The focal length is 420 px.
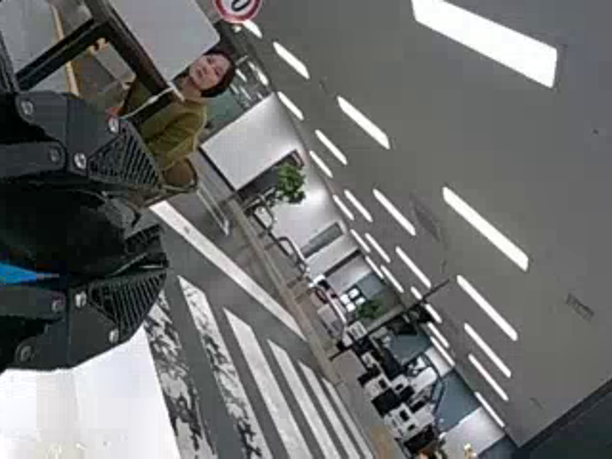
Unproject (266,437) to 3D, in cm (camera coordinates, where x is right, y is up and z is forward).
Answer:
(-27.1, -142.4, 283.6)

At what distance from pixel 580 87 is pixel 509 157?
42.88 inches

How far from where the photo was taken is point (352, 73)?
5125 mm

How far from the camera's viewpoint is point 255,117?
8.535 metres

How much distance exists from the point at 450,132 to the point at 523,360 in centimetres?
441.5

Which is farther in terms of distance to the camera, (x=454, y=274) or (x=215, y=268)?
(x=454, y=274)

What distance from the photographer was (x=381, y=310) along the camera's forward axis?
9.377 metres

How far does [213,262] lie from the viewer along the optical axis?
472.0cm

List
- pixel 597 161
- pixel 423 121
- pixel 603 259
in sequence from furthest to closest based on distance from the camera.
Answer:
pixel 423 121 > pixel 603 259 > pixel 597 161

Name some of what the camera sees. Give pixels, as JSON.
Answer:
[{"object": "black pouch", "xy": [41, 228]}]

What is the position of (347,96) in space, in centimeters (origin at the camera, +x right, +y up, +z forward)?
(56.8, 185.7, 579.6)

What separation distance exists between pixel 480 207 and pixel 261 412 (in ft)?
9.799

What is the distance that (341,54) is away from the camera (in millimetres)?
5087

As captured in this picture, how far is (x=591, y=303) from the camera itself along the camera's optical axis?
3627 millimetres

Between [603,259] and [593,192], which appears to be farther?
[603,259]

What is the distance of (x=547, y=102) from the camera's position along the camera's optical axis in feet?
8.457

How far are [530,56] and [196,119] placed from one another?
1.889m

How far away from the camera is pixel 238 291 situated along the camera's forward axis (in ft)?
16.064
